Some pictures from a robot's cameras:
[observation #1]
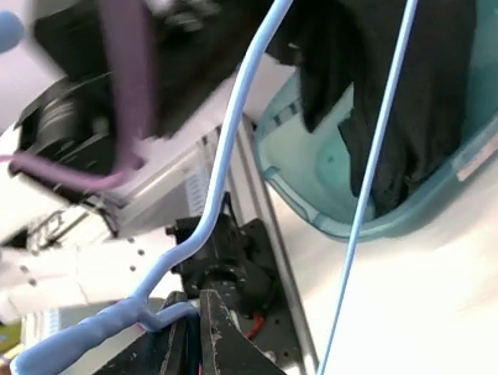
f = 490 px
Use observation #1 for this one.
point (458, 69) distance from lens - 0.430 m
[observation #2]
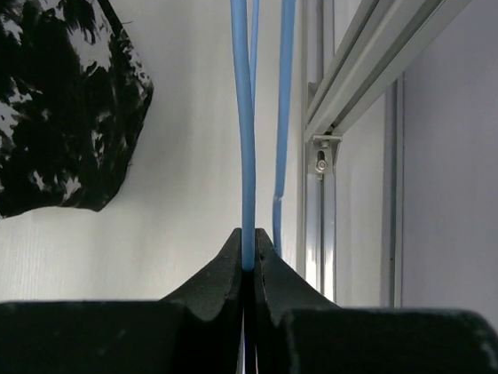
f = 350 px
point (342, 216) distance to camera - 0.468 m
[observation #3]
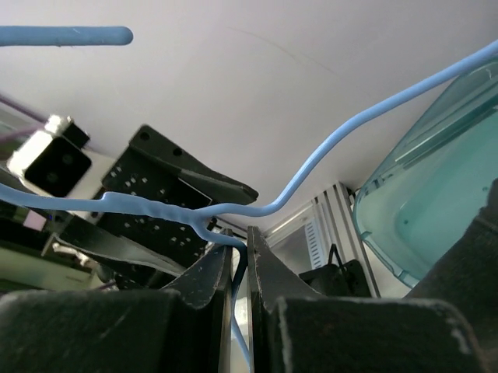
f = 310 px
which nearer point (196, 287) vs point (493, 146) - Point (196, 287)
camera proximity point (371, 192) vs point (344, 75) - Point (344, 75)
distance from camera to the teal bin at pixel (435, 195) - 0.539 m
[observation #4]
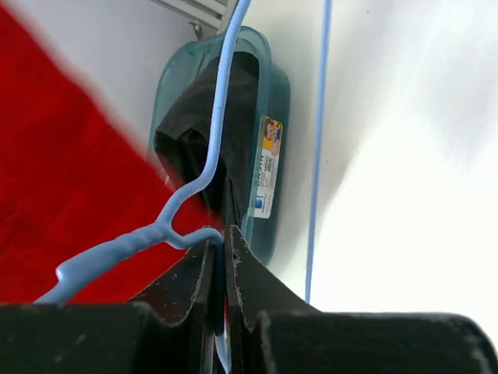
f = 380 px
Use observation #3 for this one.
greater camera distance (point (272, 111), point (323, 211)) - Point (323, 211)
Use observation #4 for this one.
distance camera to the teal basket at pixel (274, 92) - 0.480 m
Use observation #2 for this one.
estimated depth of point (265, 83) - 0.493 m
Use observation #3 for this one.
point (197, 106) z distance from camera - 0.587 m
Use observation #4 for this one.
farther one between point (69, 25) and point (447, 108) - Point (69, 25)
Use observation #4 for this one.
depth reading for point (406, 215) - 0.390 m
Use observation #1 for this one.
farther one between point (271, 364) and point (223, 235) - Point (223, 235)
